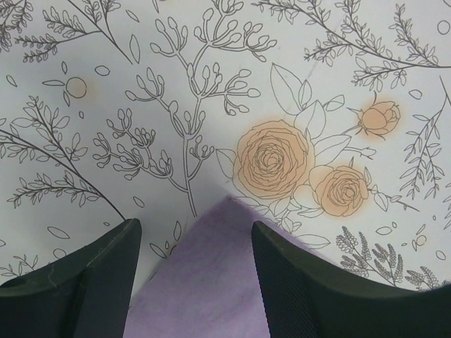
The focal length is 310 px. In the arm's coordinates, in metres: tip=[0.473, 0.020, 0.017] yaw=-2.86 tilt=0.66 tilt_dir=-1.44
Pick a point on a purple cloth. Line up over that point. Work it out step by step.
Purple cloth: at (196, 321)
Going straight down, the gripper lands at: (192, 223)
Error right in the image ~ 0.002 m
Error up in the image ~ -0.058 m
Image right, in the arm's axes = (cos(yaw), sin(yaw)) = (cos(-2.86), sin(-2.86)) = (-0.961, -0.278)
Image up, in the arm's axes = (-sin(yaw), cos(yaw)) = (0.278, -0.961)
Move = error right * image right + error up * image up = 0.002 * (-0.961, -0.278) + (-0.058) * (0.278, -0.961) = (-0.018, 0.055) m
Goal = tip + move = (0.473, 0.020) + (-0.018, 0.055) = (0.455, 0.075) m
Length of the move = sqrt((-0.018)**2 + 0.055**2) = 0.058 m
Lined up already (within 0.02 m)? 0.058 >= 0.02, so no
